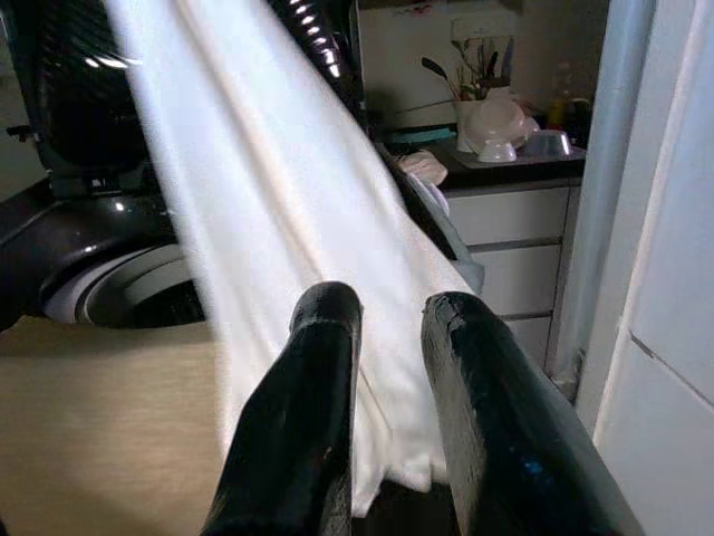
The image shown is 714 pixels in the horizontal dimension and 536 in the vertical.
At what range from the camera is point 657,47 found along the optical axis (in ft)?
0.76

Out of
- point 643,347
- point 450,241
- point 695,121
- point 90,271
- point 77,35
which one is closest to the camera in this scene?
point 695,121

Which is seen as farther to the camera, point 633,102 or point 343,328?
point 633,102

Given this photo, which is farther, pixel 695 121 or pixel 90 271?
pixel 90 271

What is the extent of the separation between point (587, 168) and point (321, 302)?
273 mm

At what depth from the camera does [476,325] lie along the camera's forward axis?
0.08 m

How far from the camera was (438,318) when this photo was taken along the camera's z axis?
8.8 centimetres

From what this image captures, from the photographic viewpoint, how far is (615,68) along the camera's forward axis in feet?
0.86

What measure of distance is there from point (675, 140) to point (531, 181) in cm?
71.8

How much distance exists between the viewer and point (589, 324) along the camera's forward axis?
318mm

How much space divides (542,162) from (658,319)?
0.74 m

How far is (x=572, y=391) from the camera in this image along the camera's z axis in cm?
34.0

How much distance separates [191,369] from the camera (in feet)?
1.19

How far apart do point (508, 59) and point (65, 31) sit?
1013 millimetres

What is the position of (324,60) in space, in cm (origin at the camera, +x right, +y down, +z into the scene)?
(-4.0, -27.8, 61.5)

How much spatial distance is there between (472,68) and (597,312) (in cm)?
106.1

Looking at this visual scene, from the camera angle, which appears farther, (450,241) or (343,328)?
(450,241)

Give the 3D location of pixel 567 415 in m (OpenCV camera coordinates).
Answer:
(0.030, 0.021, 0.062)

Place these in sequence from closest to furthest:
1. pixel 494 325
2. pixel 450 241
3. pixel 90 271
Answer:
1. pixel 494 325
2. pixel 450 241
3. pixel 90 271

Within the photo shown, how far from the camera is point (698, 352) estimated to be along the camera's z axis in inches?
9.52

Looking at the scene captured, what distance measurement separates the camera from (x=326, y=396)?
0.06m

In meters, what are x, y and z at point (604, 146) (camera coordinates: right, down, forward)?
(0.159, -0.073, 0.281)

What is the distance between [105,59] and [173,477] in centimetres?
52.2
